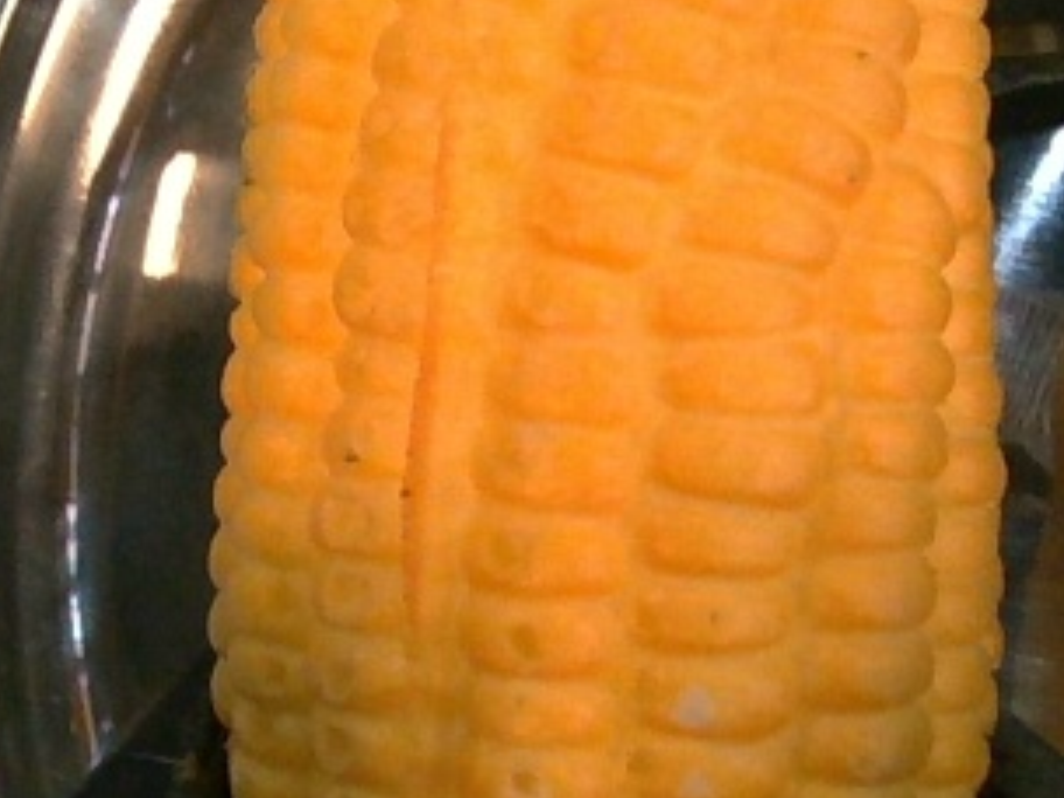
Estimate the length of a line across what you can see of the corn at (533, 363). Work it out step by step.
Real span ≈ 4.3 cm
Endpoints: (232, 358), (995, 371)
Span in pixels = √((995 - 232)² + (371 - 358)²) = 763 px
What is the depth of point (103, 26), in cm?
18.6
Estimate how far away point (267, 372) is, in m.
0.078
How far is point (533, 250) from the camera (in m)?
0.072
